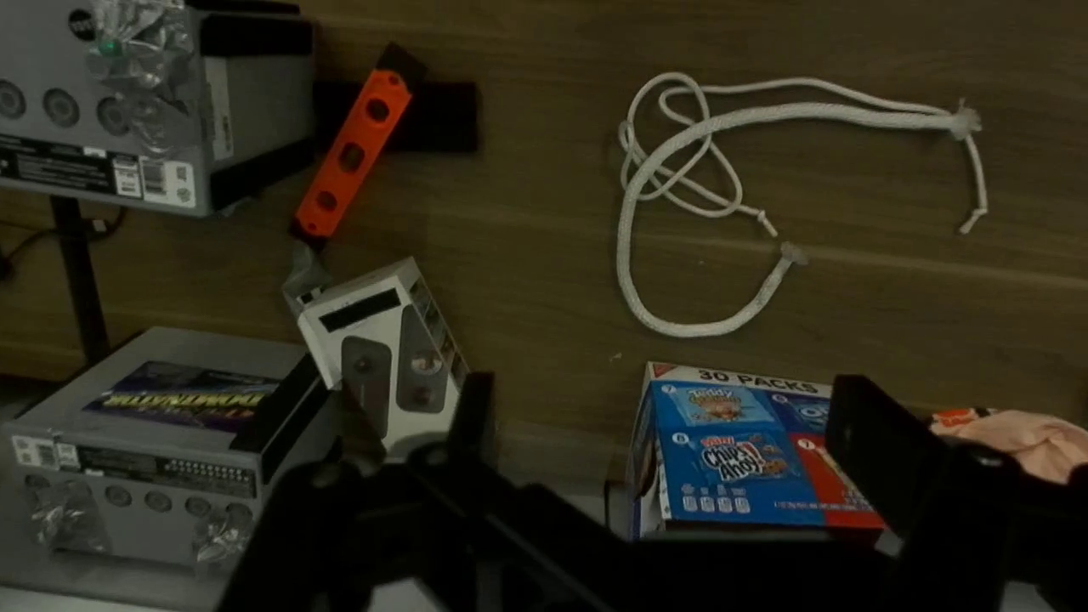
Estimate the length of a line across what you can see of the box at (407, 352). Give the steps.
Real size ≈ 13.7 cm
Edges: (337, 388), (448, 332)
Size in the image = √((448 - 337)² + (388 - 332)²) = 124 px
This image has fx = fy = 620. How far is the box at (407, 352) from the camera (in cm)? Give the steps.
Distance from the camera = focal length × real size / size in the image = 620 × 13.7 / 124 = 68.5 cm
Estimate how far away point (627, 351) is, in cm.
70.3
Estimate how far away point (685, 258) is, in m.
0.653
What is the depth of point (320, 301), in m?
0.639
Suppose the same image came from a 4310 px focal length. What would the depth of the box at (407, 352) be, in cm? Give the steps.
Distance from the camera = focal length × real size / size in the image = 4310 × 13.7 / 124 = 476.2 cm
